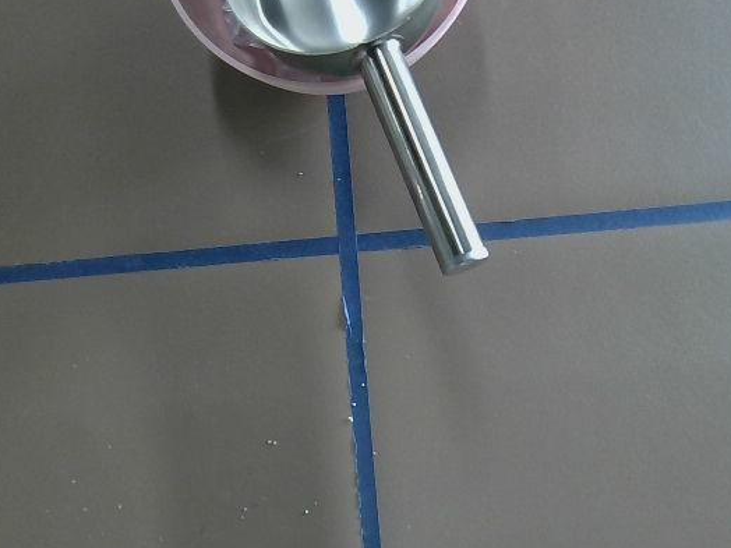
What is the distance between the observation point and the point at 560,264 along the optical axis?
34.6 centimetres

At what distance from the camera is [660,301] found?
1.122 feet

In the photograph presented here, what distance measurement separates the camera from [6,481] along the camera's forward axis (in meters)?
0.363

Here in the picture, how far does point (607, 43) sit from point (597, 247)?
11.0 centimetres

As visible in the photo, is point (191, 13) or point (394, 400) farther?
point (394, 400)

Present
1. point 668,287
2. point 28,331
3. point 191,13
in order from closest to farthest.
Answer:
point 191,13 → point 668,287 → point 28,331

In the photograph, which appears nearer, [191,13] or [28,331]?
[191,13]

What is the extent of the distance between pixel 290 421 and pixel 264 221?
0.365 ft

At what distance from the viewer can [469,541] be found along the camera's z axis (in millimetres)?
346

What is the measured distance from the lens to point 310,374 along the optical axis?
353 millimetres

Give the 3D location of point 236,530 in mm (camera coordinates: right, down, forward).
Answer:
(-71, 140, 355)

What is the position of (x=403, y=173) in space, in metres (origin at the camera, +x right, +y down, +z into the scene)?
(0.015, -0.039, 0.249)

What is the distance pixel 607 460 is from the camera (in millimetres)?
342

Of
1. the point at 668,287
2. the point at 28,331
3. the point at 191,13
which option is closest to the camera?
the point at 191,13

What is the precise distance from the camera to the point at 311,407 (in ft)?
1.158

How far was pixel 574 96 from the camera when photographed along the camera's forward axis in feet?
1.139

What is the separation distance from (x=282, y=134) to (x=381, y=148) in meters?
0.055

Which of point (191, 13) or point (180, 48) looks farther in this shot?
point (180, 48)

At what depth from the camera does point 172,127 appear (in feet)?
1.184

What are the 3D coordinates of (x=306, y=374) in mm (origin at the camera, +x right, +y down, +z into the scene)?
(-32, 55, 354)

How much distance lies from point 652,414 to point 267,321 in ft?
0.697

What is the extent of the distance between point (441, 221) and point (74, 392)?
0.242 m

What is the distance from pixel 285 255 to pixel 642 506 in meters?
0.233
